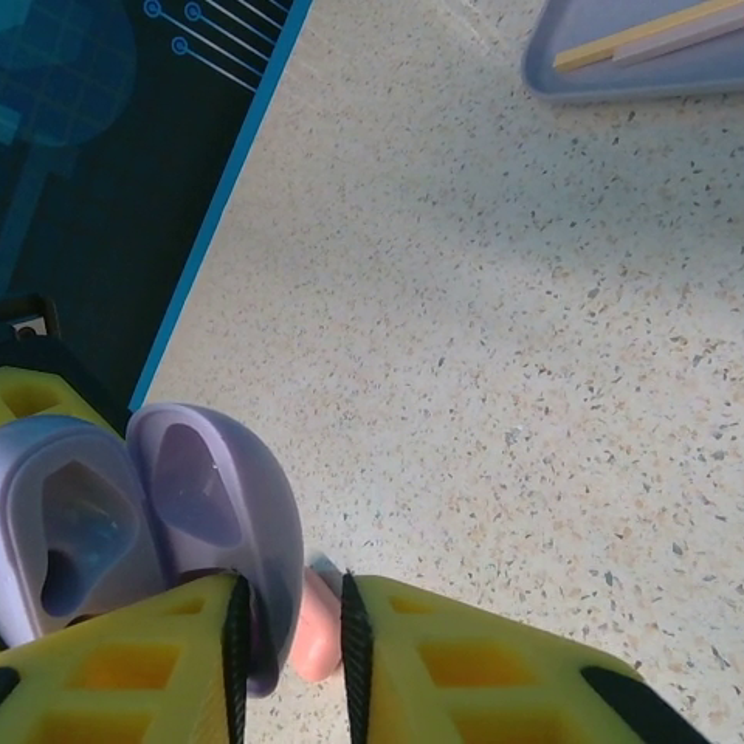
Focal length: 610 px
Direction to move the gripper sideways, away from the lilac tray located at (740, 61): left.
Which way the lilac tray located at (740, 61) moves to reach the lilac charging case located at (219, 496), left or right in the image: left.
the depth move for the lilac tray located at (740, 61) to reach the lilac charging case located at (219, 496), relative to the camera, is closer
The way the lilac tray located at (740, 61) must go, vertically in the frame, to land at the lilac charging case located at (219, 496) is down.
